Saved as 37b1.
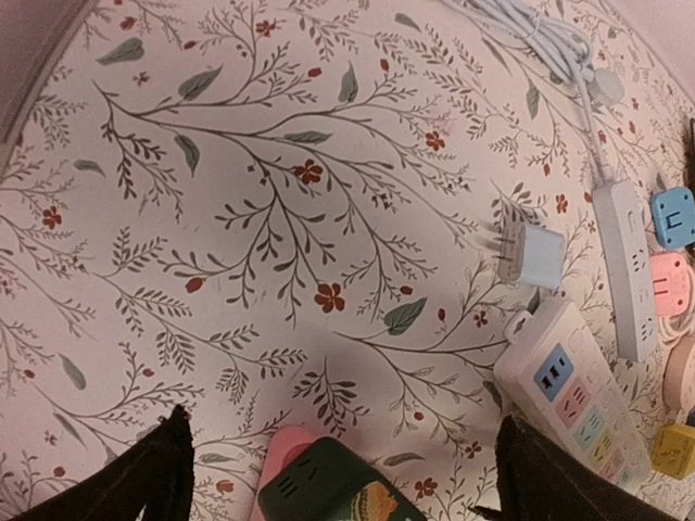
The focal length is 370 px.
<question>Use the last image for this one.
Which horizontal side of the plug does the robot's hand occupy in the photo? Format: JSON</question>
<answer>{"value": "left"}</answer>
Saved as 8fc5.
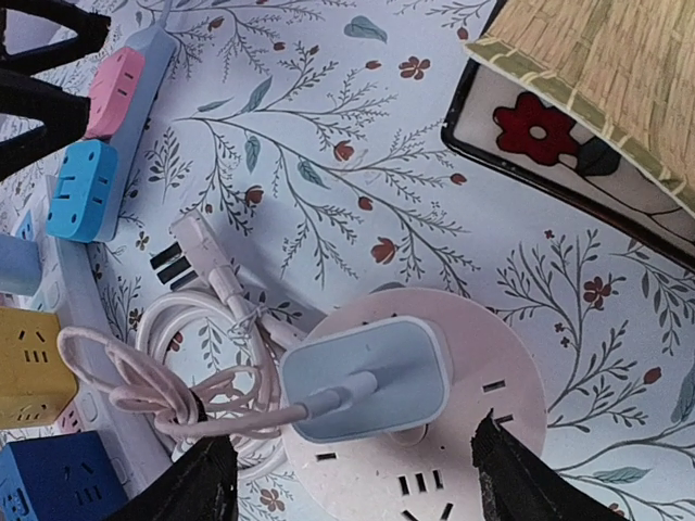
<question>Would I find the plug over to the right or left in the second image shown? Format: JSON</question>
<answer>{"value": "left"}</answer>
